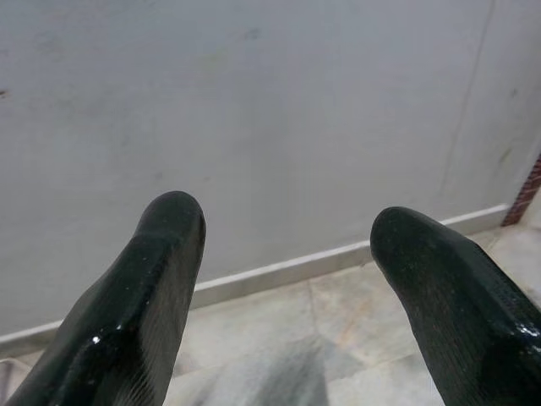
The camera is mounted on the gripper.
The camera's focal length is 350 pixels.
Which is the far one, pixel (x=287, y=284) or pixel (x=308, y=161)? I think pixel (x=287, y=284).
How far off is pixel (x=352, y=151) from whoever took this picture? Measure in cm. Depth: 81.0 cm.
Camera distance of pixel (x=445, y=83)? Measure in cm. Pixel (x=445, y=83) sits about 77.5 cm away.
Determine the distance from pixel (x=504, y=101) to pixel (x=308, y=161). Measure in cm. I'd say 50.5 cm.
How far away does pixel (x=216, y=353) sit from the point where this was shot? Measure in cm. Roughly 88.0 cm.
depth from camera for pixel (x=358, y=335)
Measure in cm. It's roughly 89.1 cm from the lens.
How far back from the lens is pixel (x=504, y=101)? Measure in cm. It's 82.8 cm away.
